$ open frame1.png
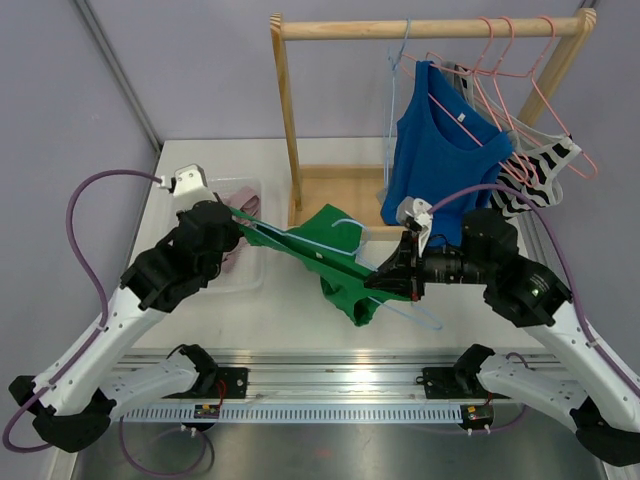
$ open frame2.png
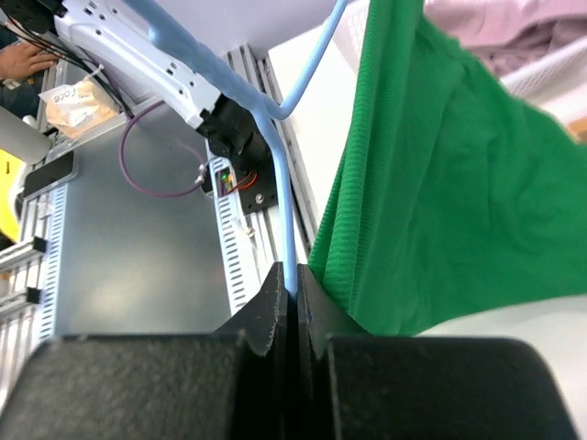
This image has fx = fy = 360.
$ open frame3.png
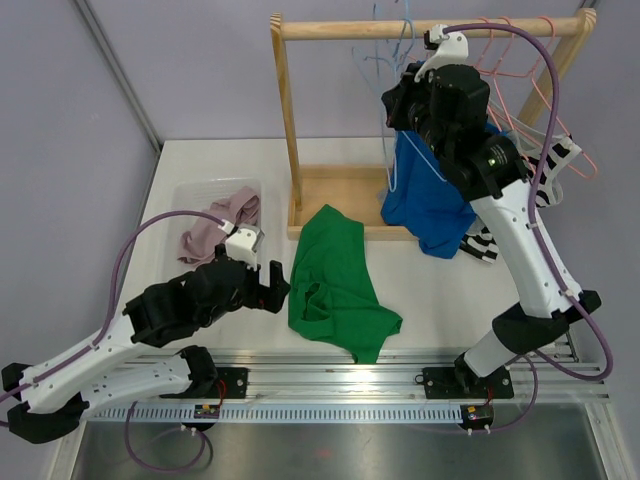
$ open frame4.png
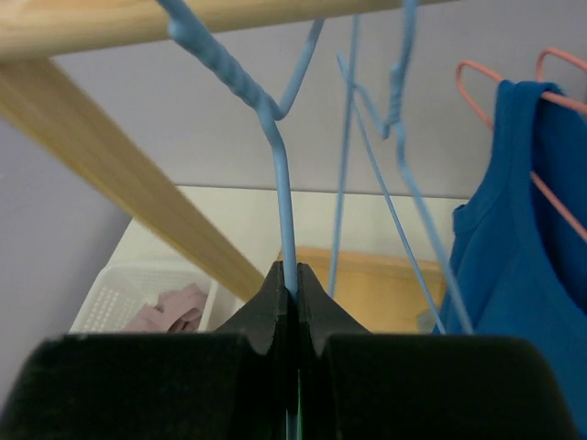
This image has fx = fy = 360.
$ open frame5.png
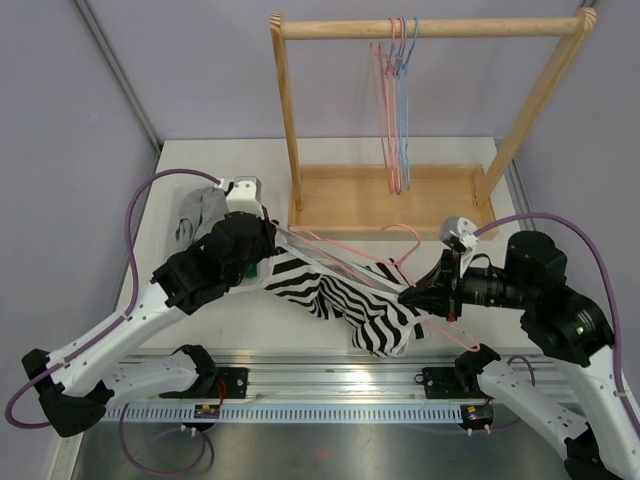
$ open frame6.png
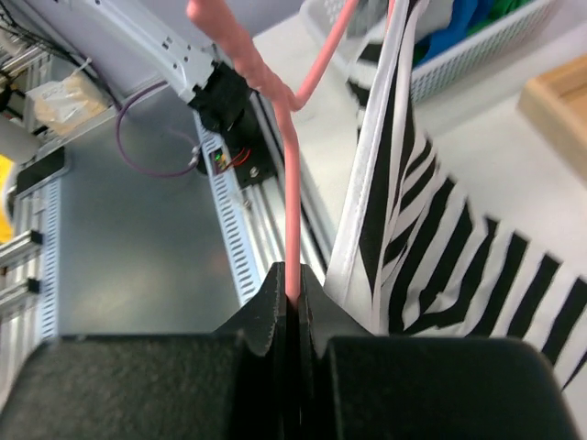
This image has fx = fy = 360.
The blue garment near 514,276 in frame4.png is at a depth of 32 cm.
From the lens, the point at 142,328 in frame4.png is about 64 cm away.
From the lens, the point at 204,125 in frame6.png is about 56 cm away.
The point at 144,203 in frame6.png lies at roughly 66 cm from the camera.
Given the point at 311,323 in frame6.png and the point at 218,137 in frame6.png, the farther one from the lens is the point at 218,137 in frame6.png.
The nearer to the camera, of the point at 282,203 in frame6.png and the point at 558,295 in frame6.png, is the point at 558,295 in frame6.png.
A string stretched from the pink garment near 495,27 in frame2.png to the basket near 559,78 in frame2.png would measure 11 cm.
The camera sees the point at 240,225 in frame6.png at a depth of 57 cm.
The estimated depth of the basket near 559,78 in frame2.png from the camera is 48 cm.
